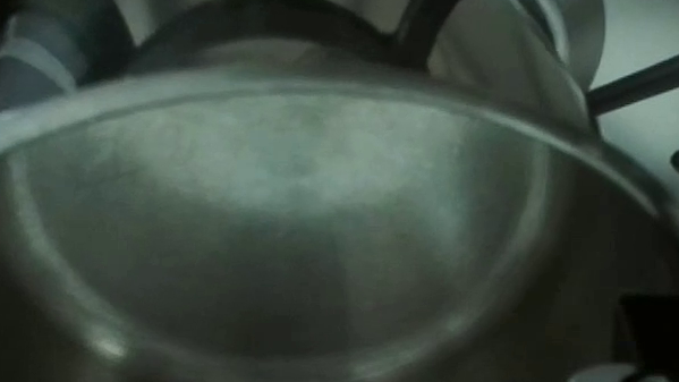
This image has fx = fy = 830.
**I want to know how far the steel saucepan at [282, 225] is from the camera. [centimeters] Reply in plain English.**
That's 21.6cm.

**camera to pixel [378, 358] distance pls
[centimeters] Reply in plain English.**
Approximately 22.8cm.

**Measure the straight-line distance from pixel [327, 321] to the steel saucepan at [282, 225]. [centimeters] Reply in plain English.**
Looks like 3.0cm.

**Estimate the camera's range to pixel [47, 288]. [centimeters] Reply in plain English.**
21.5cm.

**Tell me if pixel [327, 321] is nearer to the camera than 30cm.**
Yes

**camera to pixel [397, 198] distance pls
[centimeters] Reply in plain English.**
Roughly 21.4cm.

